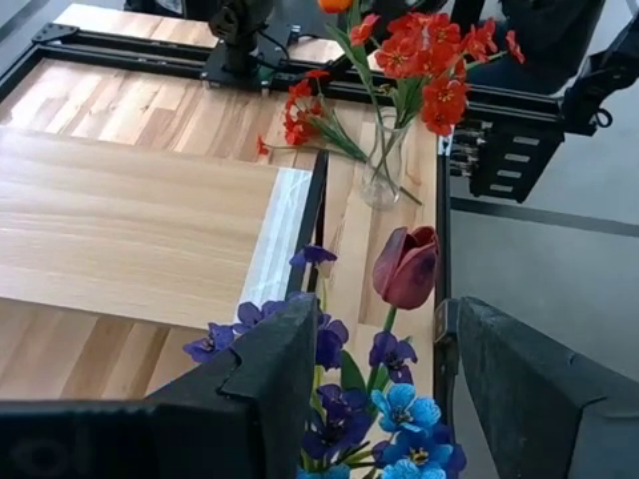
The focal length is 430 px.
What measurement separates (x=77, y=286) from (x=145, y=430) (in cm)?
40.8

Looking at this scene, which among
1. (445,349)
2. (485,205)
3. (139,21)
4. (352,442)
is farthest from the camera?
(485,205)

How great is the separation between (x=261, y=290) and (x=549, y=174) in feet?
6.155

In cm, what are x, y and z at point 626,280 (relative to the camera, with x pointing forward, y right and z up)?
(156.8, 119.0, -15.7)

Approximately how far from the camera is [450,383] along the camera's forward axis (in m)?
0.476

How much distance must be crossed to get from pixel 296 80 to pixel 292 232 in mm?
439

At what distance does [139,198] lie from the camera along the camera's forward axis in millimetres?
448

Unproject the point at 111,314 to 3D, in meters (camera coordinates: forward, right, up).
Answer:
(0.377, -0.175, -0.064)

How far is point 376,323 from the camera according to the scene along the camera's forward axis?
533 millimetres

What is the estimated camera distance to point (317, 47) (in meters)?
0.856

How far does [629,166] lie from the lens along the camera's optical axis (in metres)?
1.914

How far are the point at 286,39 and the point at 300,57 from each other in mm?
45

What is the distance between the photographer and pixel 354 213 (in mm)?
632

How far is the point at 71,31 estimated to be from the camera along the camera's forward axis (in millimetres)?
833

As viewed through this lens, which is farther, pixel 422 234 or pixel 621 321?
pixel 621 321

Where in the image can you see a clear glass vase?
(382, 168)

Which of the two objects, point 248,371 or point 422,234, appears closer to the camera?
point 248,371

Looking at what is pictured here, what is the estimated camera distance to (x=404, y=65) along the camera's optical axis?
0.378m
